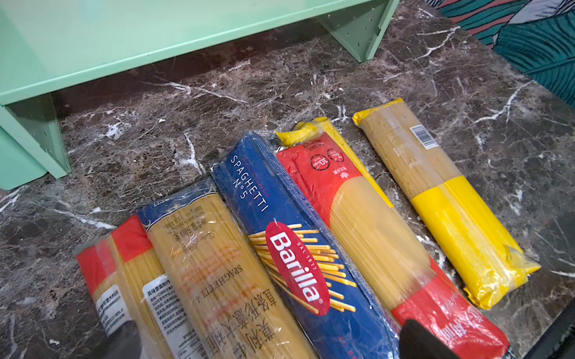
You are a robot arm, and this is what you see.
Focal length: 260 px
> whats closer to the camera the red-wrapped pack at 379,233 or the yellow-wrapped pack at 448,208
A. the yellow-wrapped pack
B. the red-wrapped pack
B
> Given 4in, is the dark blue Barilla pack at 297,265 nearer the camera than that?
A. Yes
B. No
B
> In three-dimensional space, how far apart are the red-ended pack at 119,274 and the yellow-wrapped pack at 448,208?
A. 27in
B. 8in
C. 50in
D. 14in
D
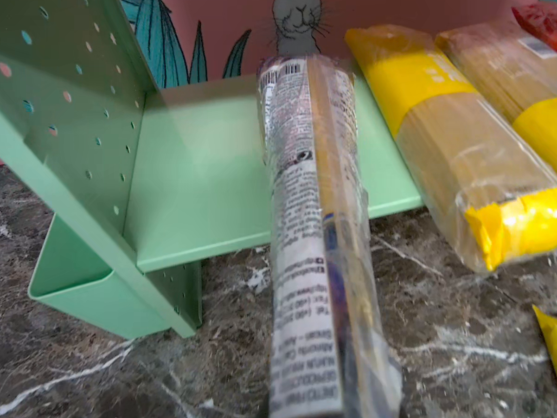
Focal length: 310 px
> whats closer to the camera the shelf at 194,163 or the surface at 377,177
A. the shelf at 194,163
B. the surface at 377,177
B
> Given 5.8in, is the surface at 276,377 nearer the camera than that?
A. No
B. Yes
B
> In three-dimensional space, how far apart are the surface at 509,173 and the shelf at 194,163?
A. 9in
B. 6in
A
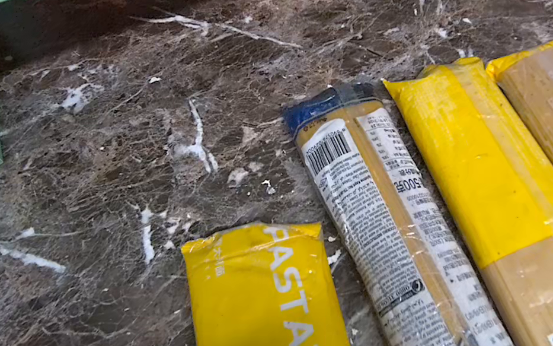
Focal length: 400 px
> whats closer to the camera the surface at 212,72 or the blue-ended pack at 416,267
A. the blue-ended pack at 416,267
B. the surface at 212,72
A
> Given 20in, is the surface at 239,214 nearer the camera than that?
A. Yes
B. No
A
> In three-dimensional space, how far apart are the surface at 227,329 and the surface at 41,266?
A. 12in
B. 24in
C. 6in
C
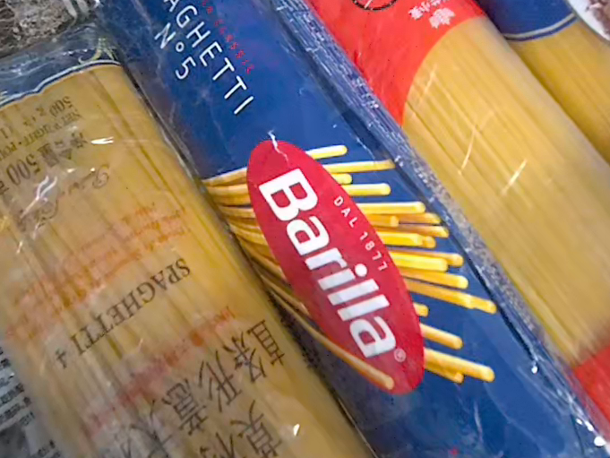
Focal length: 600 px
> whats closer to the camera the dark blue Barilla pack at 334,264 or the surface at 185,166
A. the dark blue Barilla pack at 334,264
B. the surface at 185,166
A
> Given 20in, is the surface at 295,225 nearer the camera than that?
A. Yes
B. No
A
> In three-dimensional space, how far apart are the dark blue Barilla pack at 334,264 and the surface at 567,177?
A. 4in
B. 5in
A
